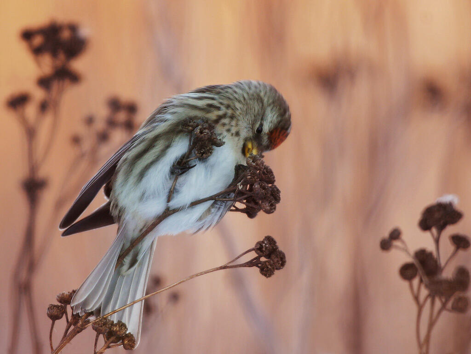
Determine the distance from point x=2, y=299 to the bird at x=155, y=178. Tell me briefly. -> Roughly 14.7 centimeters.
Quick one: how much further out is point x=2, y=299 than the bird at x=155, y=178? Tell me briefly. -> Roughly 9.9 centimeters farther from the camera.
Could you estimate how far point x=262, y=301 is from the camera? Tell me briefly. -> Maybe 35.6 centimeters.
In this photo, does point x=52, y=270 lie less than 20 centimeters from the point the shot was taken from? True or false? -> false
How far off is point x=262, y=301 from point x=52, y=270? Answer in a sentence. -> The distance is about 11.0 centimeters.
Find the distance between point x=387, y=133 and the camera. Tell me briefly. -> 36.0 centimeters, roughly.
